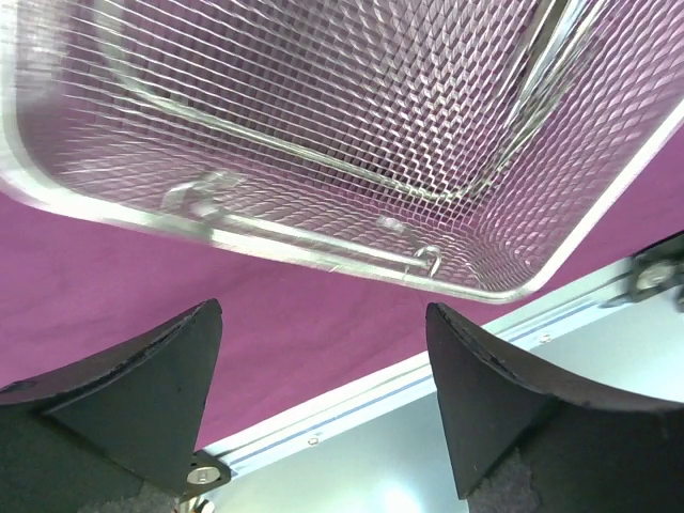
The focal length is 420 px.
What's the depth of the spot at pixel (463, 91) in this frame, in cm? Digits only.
22.1
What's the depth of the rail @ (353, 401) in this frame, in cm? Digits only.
38.4
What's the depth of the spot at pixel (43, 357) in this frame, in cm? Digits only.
26.7
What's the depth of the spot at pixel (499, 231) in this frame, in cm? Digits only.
25.2
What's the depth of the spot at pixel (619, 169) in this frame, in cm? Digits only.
20.0
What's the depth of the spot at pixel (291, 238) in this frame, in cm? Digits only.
17.4
